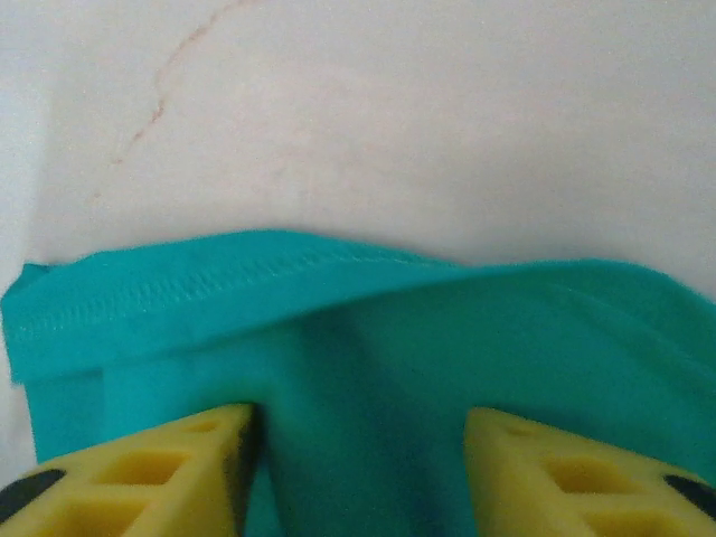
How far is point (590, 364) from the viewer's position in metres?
0.078

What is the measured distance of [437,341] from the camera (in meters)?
0.084

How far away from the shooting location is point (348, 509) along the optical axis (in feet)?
0.281

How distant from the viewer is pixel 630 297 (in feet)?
0.244

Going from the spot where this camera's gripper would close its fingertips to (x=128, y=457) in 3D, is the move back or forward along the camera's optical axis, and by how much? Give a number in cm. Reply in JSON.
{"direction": "back", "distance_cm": 2.4}

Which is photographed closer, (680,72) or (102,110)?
(680,72)

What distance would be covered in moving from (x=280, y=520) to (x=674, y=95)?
0.350ft

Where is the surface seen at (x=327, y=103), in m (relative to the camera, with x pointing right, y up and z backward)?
(-0.006, 0.035, -0.094)

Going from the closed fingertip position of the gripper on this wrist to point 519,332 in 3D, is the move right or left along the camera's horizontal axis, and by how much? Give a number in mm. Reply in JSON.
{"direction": "right", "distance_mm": 29}

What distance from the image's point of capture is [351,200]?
0.095 metres

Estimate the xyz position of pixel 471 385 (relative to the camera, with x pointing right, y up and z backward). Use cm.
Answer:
(2.2, -2.2, -8.4)

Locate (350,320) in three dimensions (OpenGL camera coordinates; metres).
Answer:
(-0.001, -0.010, -0.086)

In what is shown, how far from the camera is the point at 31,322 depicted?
0.098 m

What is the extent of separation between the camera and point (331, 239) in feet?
0.289

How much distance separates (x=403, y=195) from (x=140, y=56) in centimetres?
7.5

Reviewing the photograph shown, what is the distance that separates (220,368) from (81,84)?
8.7 cm

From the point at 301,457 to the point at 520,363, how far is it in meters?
0.045

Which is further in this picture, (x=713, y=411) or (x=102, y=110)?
(x=102, y=110)

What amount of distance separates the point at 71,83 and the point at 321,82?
72 mm

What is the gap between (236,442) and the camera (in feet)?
0.261

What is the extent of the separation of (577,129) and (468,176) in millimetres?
21

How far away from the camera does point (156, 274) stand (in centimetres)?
9.2

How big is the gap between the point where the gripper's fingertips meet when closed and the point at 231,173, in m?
0.065

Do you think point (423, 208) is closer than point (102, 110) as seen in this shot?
Yes

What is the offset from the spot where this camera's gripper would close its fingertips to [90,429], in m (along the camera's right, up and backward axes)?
(-0.063, -0.003, -0.006)
